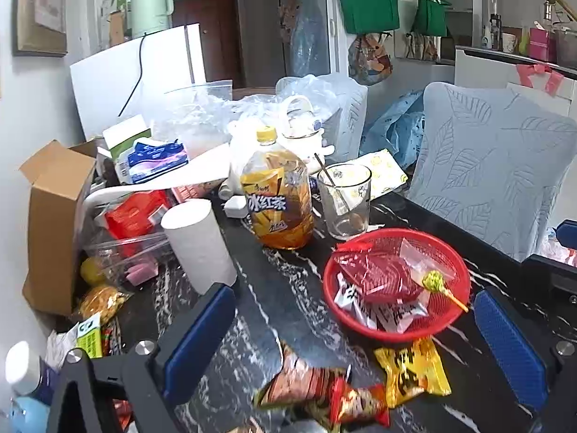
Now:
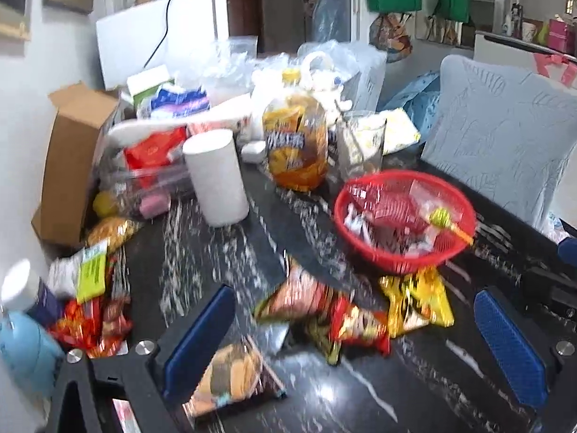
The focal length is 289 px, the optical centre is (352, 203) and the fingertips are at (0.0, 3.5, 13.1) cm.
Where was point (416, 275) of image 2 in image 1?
[412, 348]
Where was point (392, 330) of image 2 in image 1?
[391, 402]
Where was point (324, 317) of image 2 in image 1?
[322, 400]
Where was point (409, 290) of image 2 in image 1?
[405, 365]
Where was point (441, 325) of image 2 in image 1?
[439, 394]
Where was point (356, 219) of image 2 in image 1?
[346, 293]
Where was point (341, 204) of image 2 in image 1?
[330, 272]
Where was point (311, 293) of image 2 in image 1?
[307, 379]
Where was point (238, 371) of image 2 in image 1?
out of view
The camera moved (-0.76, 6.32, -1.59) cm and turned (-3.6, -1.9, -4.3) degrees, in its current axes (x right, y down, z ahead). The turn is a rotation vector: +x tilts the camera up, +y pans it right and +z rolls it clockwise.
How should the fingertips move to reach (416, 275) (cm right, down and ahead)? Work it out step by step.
Match in image 1: (412, 348)
Lens distortion: too large to triangulate
Depth by eye ≈ 29.4 cm
Right of the camera ≈ 6.8 cm
Down from the camera ≈ 7.6 cm
Offset = (right, down, depth) − fingertips = (6.8, 7.6, 29.4) − (0.0, 3.5, 13.1) = (6.8, 4.1, 16.3) cm
If I closed now, would that point be between the fingertips? no
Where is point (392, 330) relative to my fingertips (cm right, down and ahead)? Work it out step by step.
Match in image 1: (391, 402)
Lens distortion: too large to triangulate
Depth by eye ≈ 27.1 cm
Right of the camera ≈ 4.1 cm
Down from the camera ≈ 13.0 cm
Offset = (right, down, depth) − fingertips = (4.1, 13.0, 27.1) − (0.0, 3.5, 13.1) = (4.1, 9.5, 14.0) cm
If I closed now, would that point be between the fingertips? no
